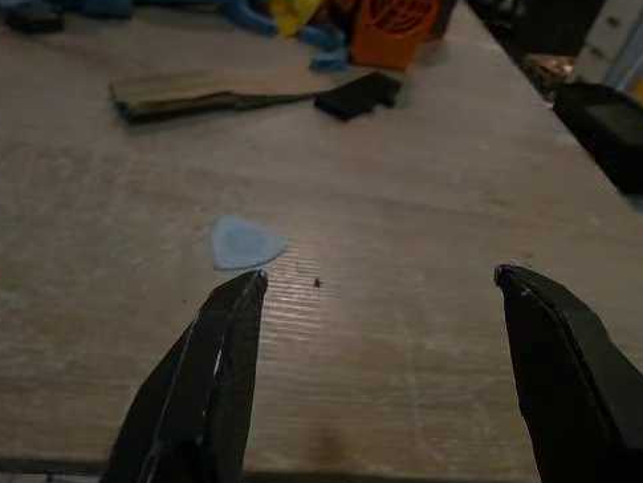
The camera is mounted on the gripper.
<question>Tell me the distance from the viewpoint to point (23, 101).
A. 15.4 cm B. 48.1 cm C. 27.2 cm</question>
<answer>C</answer>
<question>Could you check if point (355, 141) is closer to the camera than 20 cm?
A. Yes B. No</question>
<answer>B</answer>
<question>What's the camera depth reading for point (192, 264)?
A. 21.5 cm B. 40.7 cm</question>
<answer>A</answer>
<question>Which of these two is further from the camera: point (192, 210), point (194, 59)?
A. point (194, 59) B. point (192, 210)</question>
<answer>A</answer>
